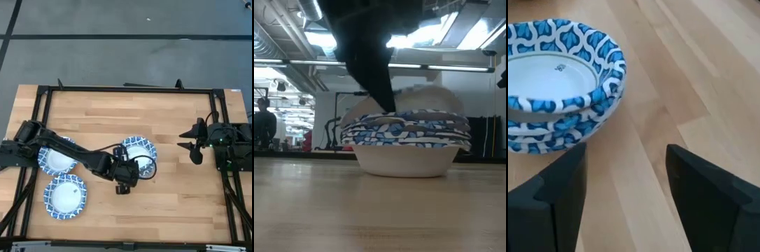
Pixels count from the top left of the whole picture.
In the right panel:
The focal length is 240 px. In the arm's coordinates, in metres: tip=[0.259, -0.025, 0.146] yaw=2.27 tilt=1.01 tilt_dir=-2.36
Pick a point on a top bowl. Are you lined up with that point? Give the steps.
Top bowl: at (542, 76)
Where the gripper would land, going straight down: (634, 234)
Offset right in the image ~ -0.103 m
Offset up in the image ~ 0.177 m
Image right, in the arm's axes = (cos(yaw), sin(yaw)) = (cos(2.27), sin(2.27)) = (-0.644, 0.765)
Image up, in the arm's axes = (-sin(yaw), cos(yaw)) = (-0.765, -0.644)
Move = offset right * image right + offset up * image up = -0.103 * (-0.644, 0.765) + 0.177 * (-0.765, -0.644) = (-0.069, -0.193) m
Goal = tip + move = (0.259, -0.025) + (-0.069, -0.193) = (0.190, -0.218) m
Distance to move = sqrt((-0.069)**2 + (-0.193)**2) = 0.205 m
Lined up (within 0.02 m)? 0.205 >= 0.02, so no
